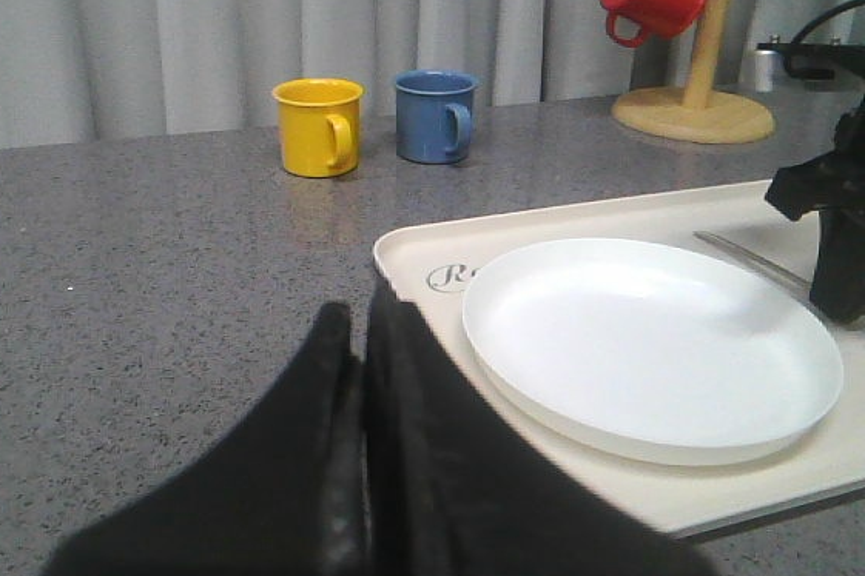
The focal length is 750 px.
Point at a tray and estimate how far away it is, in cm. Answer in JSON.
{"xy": [427, 262], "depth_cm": 50.2}
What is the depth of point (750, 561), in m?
0.286
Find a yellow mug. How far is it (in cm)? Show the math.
Pixel: (318, 108)
Endpoints: (279, 127), (358, 127)
Size in the image = 358 - 279 = 79 px
Physical size ≈ 6.8 cm
Depth = focal length * physical size / size in the image = 750 * 6.8 / 79 = 64.6 cm
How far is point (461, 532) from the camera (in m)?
0.061
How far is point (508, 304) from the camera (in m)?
0.442
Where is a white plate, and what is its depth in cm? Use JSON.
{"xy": [654, 351], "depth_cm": 40.2}
